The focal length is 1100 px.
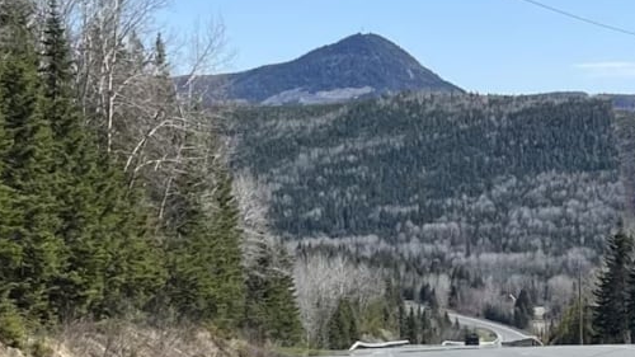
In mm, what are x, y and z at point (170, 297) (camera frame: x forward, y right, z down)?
(47390, -6273, 5110)

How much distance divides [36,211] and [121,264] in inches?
359

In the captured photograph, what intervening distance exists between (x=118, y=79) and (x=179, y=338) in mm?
10717

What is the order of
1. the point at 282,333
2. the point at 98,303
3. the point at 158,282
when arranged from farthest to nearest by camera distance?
the point at 282,333, the point at 158,282, the point at 98,303

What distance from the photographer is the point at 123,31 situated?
41537 mm

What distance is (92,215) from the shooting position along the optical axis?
3123 cm

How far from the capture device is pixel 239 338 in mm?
57982

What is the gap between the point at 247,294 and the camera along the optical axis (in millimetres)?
67889

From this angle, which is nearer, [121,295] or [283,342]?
[121,295]

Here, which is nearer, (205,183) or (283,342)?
(205,183)

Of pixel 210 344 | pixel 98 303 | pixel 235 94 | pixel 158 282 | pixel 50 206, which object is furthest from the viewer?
pixel 235 94

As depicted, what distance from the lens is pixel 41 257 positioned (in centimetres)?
2689

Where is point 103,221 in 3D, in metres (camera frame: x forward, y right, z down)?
(33.48, -6.46, 1.30)

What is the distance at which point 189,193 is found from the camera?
165 feet

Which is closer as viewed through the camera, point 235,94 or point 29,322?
point 29,322

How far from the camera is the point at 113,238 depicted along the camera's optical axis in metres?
35.0

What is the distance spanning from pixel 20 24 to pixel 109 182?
6537 mm

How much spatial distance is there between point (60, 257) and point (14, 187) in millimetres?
3637

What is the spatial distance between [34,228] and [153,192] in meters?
22.5

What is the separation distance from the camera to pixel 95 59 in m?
40.8

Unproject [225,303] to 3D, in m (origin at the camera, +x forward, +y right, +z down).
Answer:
(54.65, -4.55, 6.16)

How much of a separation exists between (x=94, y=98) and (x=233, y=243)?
18.7 metres

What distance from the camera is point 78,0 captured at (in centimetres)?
4115
